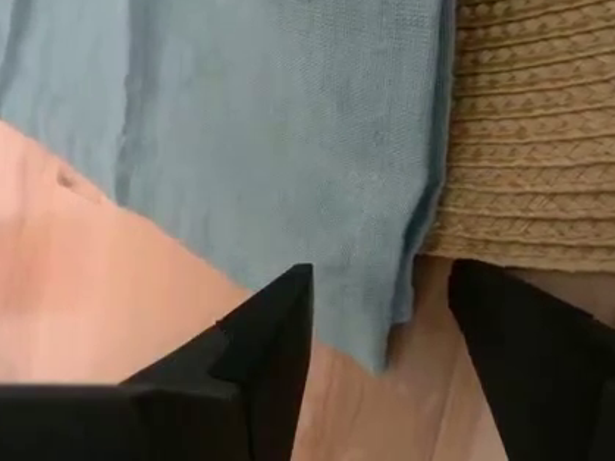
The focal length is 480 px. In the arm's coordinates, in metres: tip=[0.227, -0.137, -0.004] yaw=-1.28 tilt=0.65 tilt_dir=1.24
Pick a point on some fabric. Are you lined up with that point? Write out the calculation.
Fabric: at (215, 62)
Spot straight below the gripper: (406, 279)
Gap right in the picture: about -0.073 m
Gap up in the picture: about 0.068 m
Picture right, in the arm's axes = (cos(yaw), sin(yaw)) = (cos(-1.28), sin(-1.28)) = (0.287, -0.958)
Picture up, in the arm's axes = (-sin(yaw), cos(yaw)) = (0.958, 0.287)
Move = gap right * picture right + gap up * picture up = -0.073 * (0.287, -0.958) + 0.068 * (0.958, 0.287) = (0.044, 0.089) m
Target = tip + move = (0.227, -0.137) + (0.044, 0.089) = (0.271, -0.048) m
Distance to move = sqrt(0.044^2 + 0.089^2) = 0.099 m
Lined up (within 0.02 m)? 0.099 >= 0.02, so no
